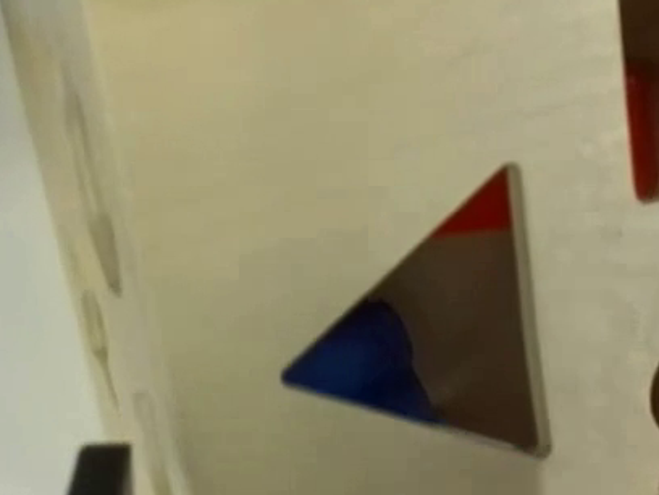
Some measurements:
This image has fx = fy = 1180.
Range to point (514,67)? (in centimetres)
I'd say 18.3 cm.
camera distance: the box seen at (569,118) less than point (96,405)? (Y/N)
Y
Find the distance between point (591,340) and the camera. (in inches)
Roughly 7.7 in.
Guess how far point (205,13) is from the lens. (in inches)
The camera is 6.6 in from point (205,13).
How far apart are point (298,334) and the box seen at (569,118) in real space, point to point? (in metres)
Around 0.053 m.
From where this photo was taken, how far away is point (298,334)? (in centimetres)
It's about 17.9 cm away.
